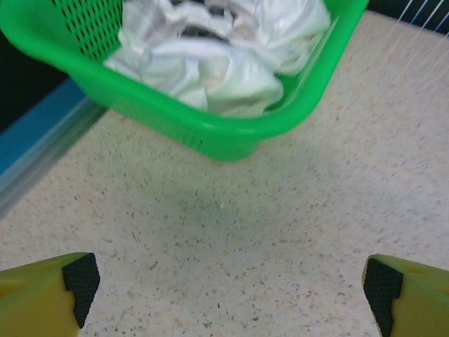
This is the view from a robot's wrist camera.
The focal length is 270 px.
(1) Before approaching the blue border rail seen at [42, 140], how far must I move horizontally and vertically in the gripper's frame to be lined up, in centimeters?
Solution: Left: 18.4 centimeters; down: 2.4 centimeters.
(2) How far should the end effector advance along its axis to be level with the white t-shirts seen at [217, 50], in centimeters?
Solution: Around 16.3 centimeters.
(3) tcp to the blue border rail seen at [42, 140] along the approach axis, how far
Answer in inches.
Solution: Around 7.1 inches.
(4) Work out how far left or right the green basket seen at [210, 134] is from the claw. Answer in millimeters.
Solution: Left: 12 millimeters.
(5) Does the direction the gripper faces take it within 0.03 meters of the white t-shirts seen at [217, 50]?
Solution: Nope.
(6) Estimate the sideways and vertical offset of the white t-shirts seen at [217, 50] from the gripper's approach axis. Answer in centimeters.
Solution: Left: 0.9 centimeters; up: 5.8 centimeters.
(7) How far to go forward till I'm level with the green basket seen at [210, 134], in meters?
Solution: Around 0.097 meters.
